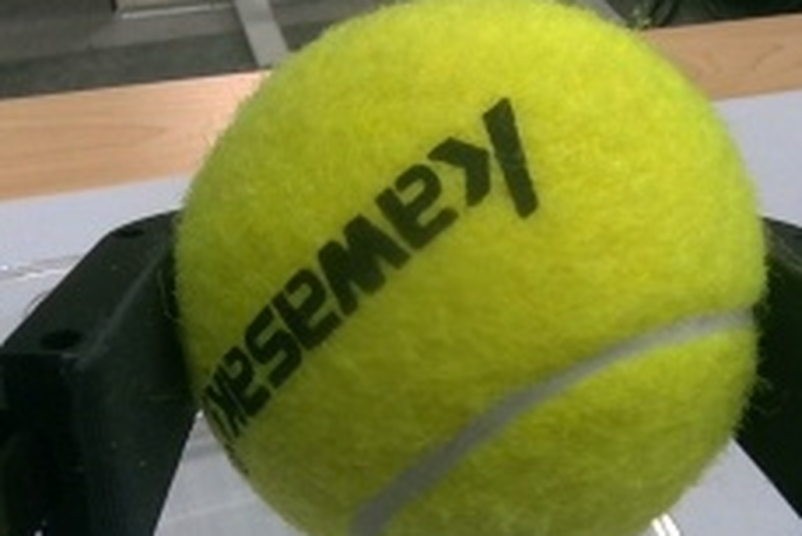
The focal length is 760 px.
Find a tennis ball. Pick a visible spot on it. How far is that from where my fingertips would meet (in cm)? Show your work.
Where the fingertips would meet: at (439, 296), depth ≈ 10.8 cm
Tennis ball: at (471, 275), depth ≈ 7.3 cm
Ahead = object depth - fingertip depth = 7.3 - 10.8 = -3.5 cm
Right of the fingertips ≈ 0.1 cm
Down from the fingertips ≈ -0.1 cm
Distance = √(ahead² + right² + down²) = √((-3.5)² + 0.1² + (-0.1)²) = 3.5 cm
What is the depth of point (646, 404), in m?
0.08
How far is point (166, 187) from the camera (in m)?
0.31
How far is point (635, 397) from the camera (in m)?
0.08
